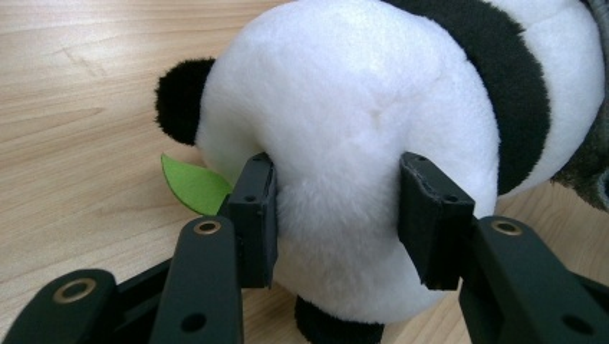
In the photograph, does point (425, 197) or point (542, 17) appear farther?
point (542, 17)

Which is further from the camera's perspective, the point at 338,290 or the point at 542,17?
the point at 542,17

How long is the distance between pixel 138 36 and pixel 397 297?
0.724ft

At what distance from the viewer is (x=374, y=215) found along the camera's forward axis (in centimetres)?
8.9

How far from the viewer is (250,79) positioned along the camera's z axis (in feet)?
0.304

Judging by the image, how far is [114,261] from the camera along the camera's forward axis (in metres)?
0.132

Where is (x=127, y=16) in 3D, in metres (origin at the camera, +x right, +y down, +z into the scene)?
(-0.123, -0.108, 0.213)

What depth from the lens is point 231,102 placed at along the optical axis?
9.7cm

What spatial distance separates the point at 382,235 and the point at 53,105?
0.575 feet

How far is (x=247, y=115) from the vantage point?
9.5 centimetres

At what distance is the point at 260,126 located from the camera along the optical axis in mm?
93

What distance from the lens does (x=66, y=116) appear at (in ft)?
0.522

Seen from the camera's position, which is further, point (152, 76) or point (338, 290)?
point (152, 76)

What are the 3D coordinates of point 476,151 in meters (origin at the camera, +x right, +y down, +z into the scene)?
(0.054, -0.007, 0.097)

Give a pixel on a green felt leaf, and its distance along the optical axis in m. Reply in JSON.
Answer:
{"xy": [194, 188], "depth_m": 0.148}

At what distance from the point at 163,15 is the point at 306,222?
8.52 inches

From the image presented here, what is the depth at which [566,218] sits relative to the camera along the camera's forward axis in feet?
0.910

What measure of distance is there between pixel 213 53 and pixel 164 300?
0.687 ft
